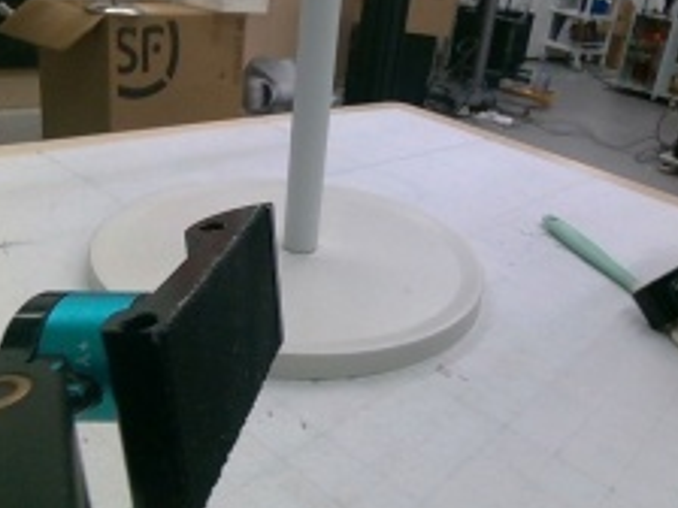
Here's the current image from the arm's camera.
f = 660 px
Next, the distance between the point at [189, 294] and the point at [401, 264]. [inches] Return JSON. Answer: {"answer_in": 11.6}
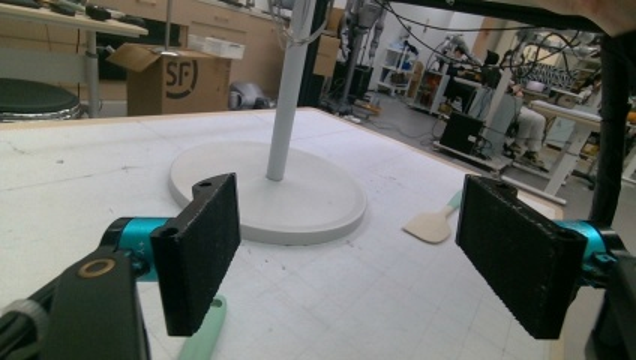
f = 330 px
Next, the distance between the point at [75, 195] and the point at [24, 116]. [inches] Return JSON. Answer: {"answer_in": 36.7}
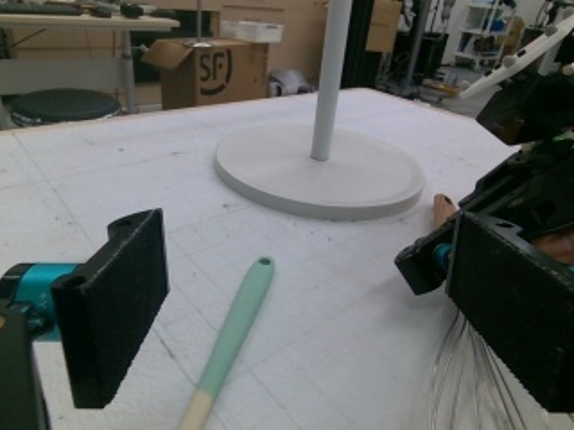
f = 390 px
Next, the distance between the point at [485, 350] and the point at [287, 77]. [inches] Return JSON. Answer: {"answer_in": 100.8}
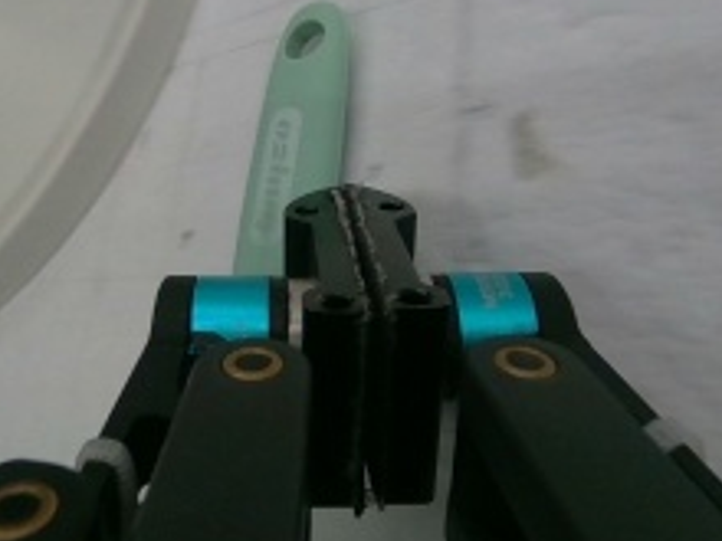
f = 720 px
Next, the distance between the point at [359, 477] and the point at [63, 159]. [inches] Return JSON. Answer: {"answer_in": 4.0}
